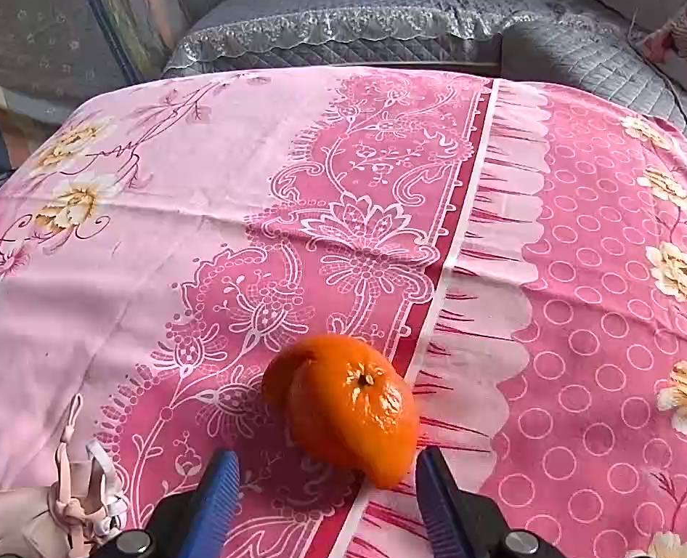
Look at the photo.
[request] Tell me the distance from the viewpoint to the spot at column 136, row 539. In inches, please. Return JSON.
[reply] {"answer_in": 2.7}
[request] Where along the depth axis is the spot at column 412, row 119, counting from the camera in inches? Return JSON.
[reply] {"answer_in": 13.1}
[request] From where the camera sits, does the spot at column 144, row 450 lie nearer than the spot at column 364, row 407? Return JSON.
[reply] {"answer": false}
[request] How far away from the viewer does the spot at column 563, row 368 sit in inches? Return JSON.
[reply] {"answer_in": 7.1}
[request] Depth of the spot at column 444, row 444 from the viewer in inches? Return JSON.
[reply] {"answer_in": 6.8}
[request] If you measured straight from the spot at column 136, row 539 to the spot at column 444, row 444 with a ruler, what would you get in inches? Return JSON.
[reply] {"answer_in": 5.2}
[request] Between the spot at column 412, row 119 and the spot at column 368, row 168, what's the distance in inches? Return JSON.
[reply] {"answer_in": 2.7}
